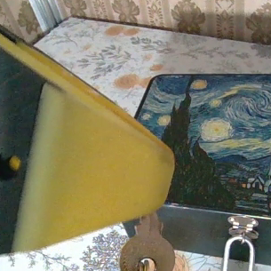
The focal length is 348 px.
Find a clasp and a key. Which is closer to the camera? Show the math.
Clasp: pixel (242, 228), depth ≈ 27.4 cm
Key: pixel (148, 248), depth ≈ 9.4 cm
Compare the depths: 9.4 < 27.4
Closer to the camera: key
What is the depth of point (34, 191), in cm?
6.9
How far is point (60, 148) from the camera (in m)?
0.068
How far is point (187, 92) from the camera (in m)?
0.373
